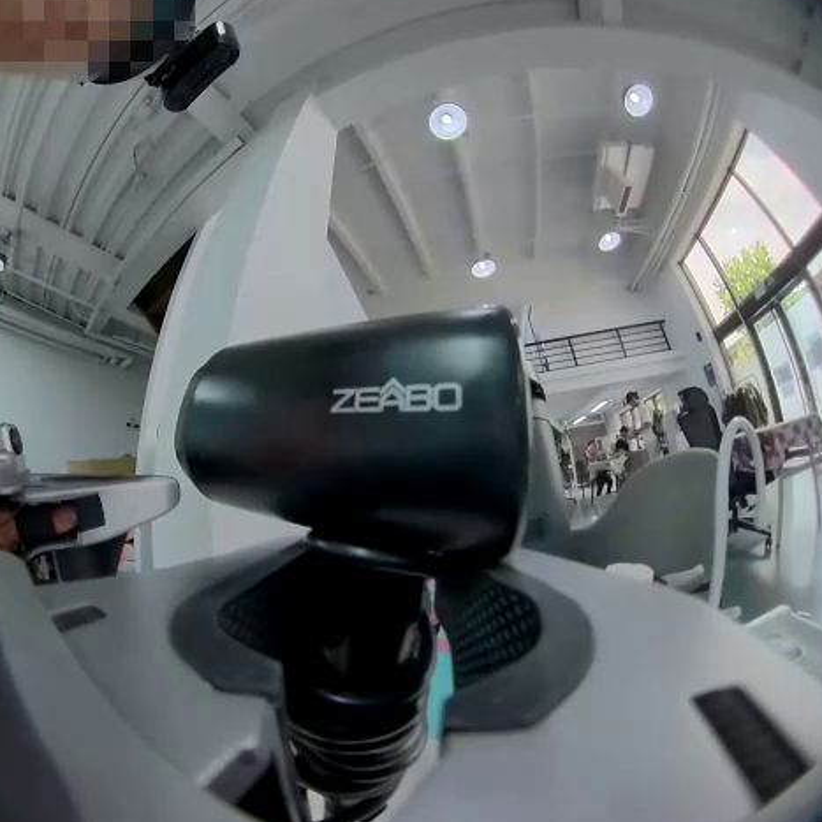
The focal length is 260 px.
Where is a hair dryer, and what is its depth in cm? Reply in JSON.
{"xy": [365, 437], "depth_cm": 7.7}
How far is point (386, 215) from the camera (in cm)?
463.8
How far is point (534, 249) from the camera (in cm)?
480.1
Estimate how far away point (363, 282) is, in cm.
623.9
